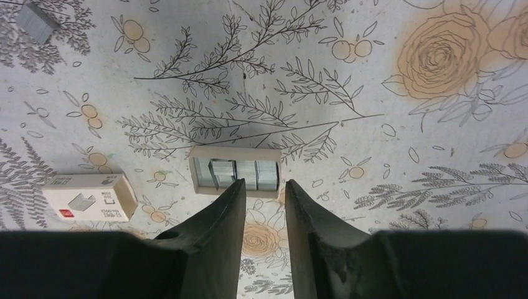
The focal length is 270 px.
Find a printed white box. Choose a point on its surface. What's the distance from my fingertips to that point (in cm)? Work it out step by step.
Where the fingertips would meet: at (265, 185), depth ~ 14.9 cm
Printed white box: at (92, 197), depth ~ 18.0 cm
Ahead = object depth - fingertip depth = 18.0 - 14.9 = 3.1 cm
Right of the fingertips ~ -11.7 cm
Down from the fingertips ~ 1.2 cm
Distance = sqrt(ahead**2 + right**2 + down**2) = sqrt(3.1**2 + (-11.7)**2 + 1.2**2) = 12.2 cm
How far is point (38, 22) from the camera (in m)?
0.133
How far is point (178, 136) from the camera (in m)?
0.167
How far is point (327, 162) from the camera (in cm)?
16.9
